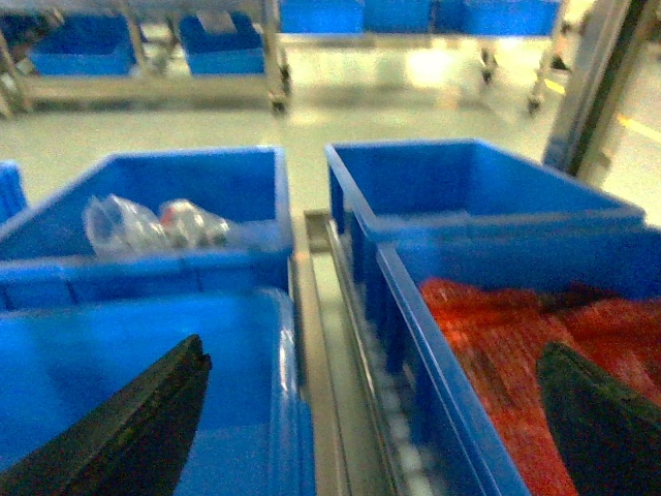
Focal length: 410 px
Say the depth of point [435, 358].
29.4 centimeters

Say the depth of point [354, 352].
60.9 centimeters

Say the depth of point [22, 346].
34.0 centimeters

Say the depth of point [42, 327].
33.5 centimeters

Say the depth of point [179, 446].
8.5 centimeters

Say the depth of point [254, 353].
36.9 centimeters

